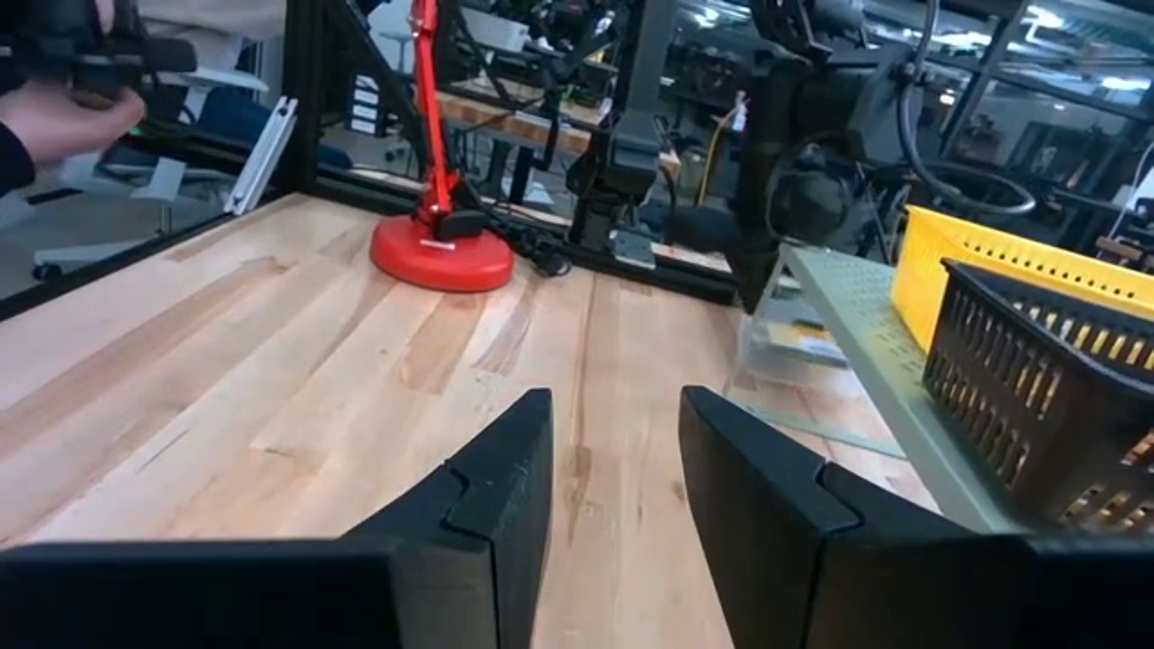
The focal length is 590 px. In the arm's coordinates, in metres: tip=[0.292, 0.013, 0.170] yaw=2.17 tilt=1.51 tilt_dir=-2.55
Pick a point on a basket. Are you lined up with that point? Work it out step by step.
Basket: pixel (1039, 363)
Spot straight below the gripper: below the picture
Gap right in the picture ≈ 0.127 m
Gap up in the picture ≈ 0.061 m
Picture right, in the arm's axes = (cos(yaw), sin(yaw)) = (cos(2.17), sin(2.17)) = (-0.564, 0.826)
Picture up, in the arm's axes = (-sin(yaw), cos(yaw)) = (-0.826, -0.564)
Move = gap right × picture right + gap up × picture up = 0.127 × (-0.564, 0.826) + 0.061 × (-0.826, -0.564) = (-0.122, 0.070) m
New position = tip + move = (0.292, 0.013) + (-0.122, 0.070) = (0.170, 0.083) m
Distance to move = √((-0.122)² + 0.070²) = 0.141 m
Lined up (within 0.02 m)? 0.141 ≥ 0.02, so no
